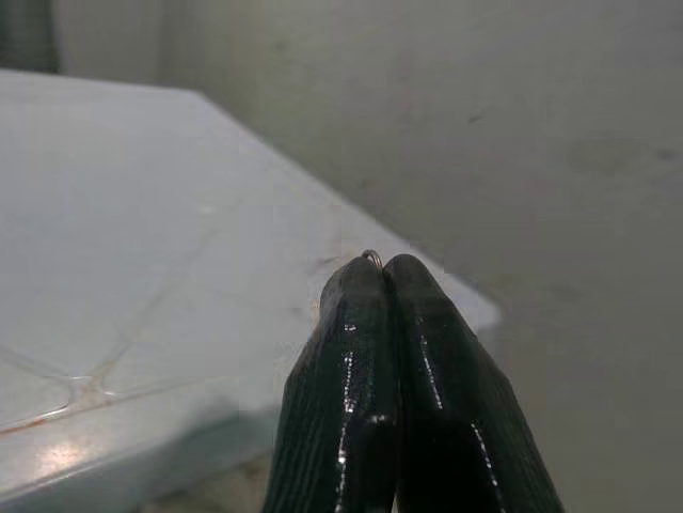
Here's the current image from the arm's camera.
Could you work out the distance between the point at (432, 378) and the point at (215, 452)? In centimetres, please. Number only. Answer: 17.6
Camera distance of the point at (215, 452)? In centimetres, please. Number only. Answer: 20.3
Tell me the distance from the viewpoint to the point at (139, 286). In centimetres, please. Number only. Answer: 27.8
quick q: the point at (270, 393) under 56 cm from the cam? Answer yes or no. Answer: Yes
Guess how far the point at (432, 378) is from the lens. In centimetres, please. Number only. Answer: 6.2
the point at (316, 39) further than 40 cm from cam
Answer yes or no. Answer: Yes
